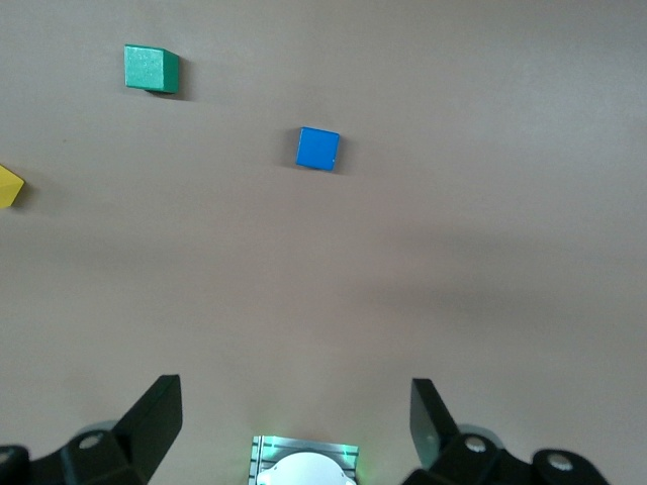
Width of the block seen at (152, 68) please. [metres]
0.064 metres
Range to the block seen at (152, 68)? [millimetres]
483 millimetres
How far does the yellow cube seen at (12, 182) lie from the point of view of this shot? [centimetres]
55.2 centimetres
